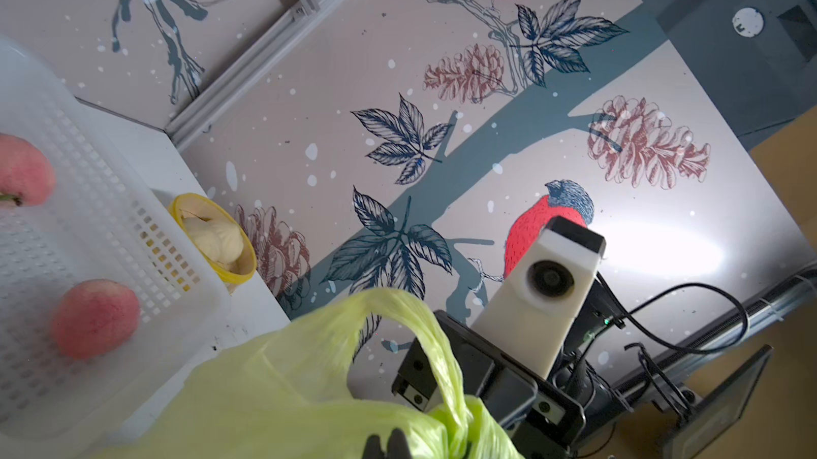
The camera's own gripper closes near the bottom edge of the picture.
<question>Based on this wrist cam shot, is the reddish peach at (99,309) left of where the TCP is now?</question>
<answer>Yep.</answer>
<question>Would a 10 inches advance of the TCP along its approach vector fall short of the reddish peach at (99,309)?</question>
<answer>Nope.</answer>
